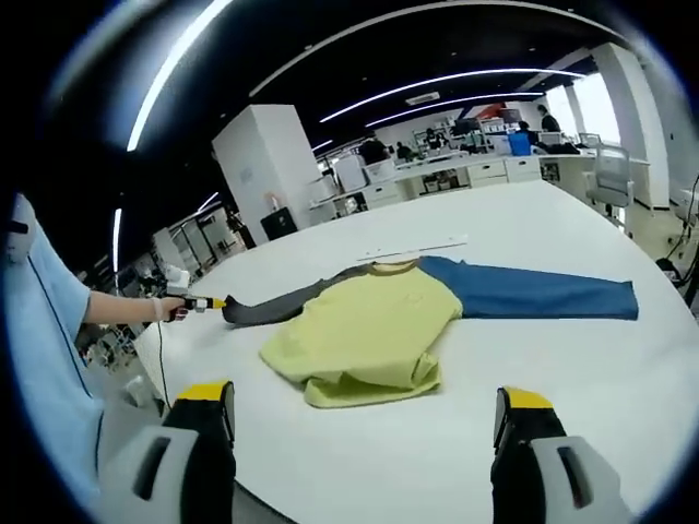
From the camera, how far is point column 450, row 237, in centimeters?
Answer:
55.5cm
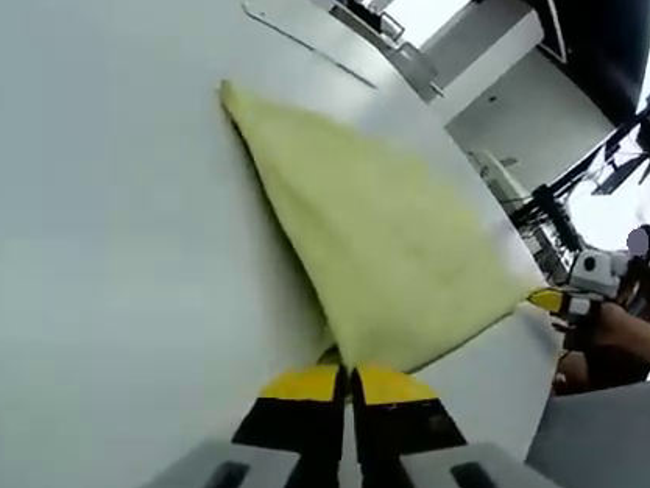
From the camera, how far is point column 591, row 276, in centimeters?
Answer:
36.8cm
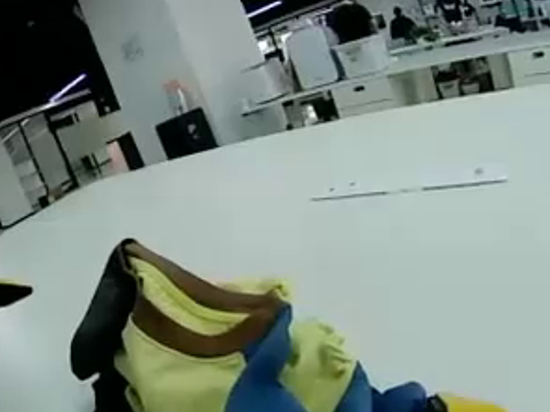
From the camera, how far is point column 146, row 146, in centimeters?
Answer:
333.8cm
